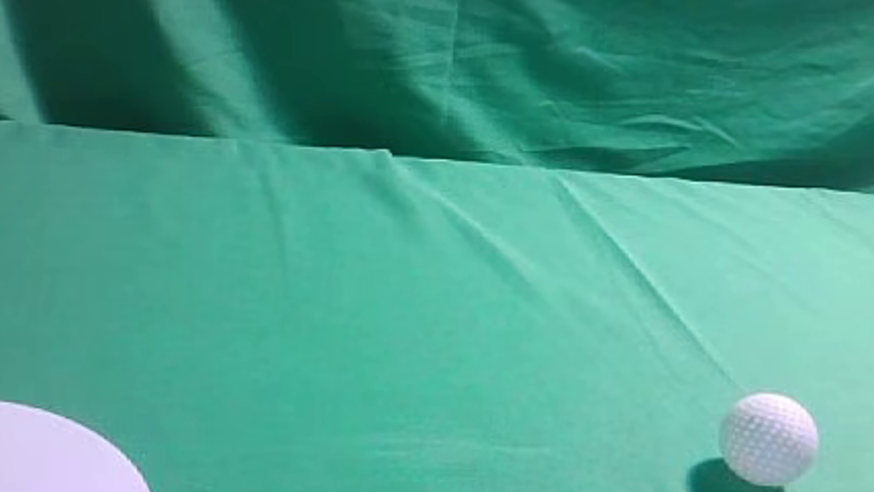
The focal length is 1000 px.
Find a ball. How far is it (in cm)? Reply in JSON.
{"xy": [770, 437], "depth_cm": 42.0}
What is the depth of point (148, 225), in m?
0.57
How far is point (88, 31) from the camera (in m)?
0.67
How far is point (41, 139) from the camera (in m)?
0.65
